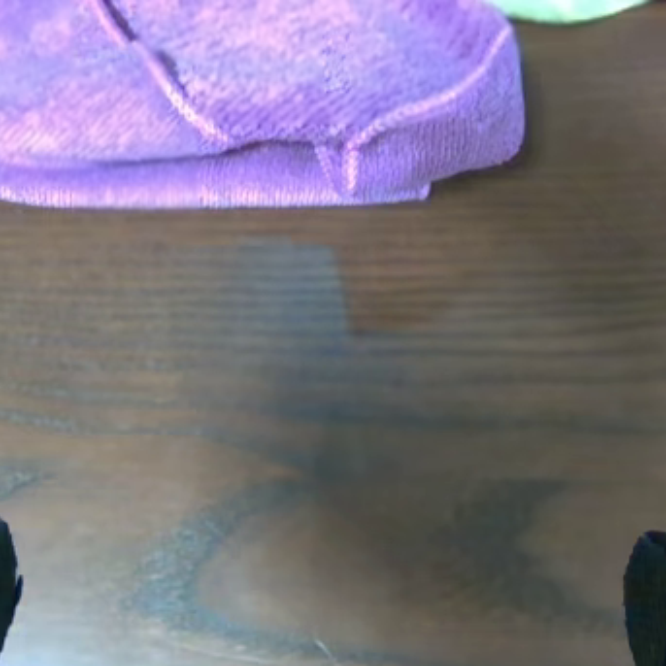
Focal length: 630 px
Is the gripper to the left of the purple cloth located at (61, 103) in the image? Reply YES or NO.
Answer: NO
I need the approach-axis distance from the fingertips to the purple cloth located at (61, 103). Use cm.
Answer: Looks like 13.3 cm.
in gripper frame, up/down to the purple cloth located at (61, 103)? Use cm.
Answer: Offset is 5.9 cm up.
